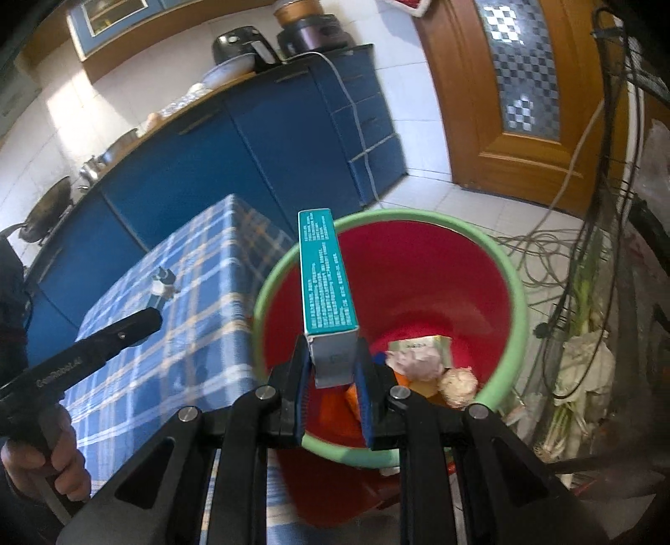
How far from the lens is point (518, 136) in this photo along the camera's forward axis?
0.70 meters

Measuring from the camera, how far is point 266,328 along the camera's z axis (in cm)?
24.8

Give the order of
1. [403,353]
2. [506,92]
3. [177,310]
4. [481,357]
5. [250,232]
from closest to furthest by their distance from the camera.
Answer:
[177,310] → [481,357] → [403,353] → [250,232] → [506,92]

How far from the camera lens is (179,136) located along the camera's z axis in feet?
1.90

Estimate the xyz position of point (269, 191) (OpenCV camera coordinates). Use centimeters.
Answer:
(-22.5, -30.4, 86.6)

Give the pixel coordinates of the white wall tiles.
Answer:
[63, 122]

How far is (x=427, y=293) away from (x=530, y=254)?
2.368ft

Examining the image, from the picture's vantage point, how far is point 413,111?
1.01 metres

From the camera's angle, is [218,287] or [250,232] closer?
[218,287]

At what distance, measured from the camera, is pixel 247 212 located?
0.50 m

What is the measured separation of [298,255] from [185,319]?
0.473 feet

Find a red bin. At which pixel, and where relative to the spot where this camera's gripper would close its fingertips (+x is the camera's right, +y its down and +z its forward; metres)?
(517, 294), offset (0.126, -0.025, 0.014)

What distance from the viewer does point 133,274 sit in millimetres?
438

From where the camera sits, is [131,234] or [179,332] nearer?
[179,332]

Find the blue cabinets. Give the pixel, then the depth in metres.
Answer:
[235,168], 0.749 metres

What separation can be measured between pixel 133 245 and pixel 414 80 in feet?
4.23

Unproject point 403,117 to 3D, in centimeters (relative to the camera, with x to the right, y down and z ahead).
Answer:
(36.0, -80.1, 107.5)

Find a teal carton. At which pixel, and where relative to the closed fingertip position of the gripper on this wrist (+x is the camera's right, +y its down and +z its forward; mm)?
(325, 281), offset (-4, -35, -19)

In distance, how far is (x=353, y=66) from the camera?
854 millimetres

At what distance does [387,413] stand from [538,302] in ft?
2.73

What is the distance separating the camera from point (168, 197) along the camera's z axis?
2.085ft
